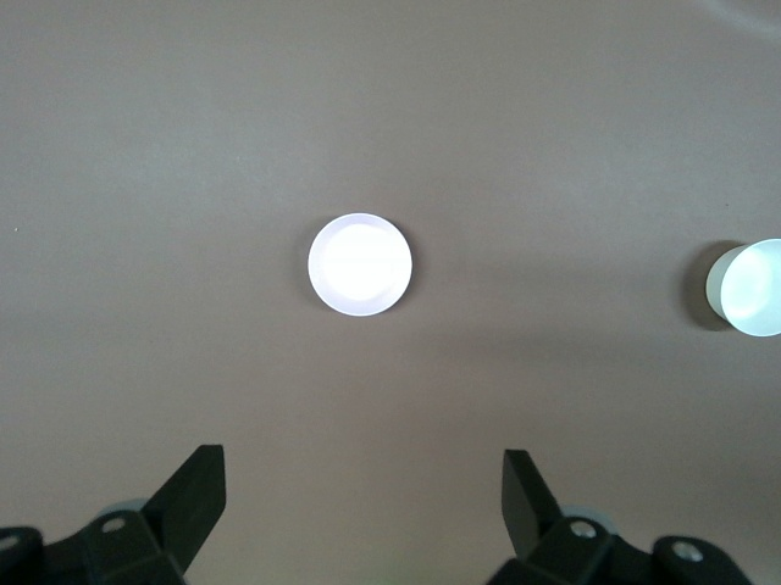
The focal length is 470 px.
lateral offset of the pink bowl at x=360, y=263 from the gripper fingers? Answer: Roughly 3.2 centimetres to the left.
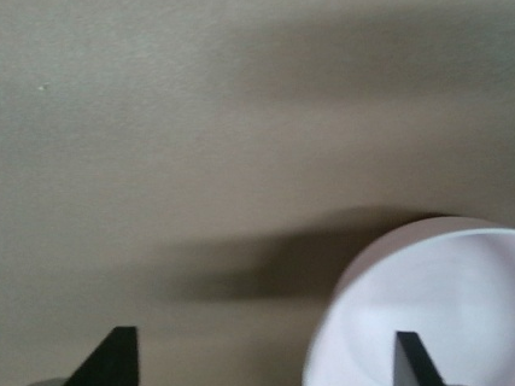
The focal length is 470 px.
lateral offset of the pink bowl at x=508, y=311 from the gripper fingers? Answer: Roughly 10.1 centimetres to the right.
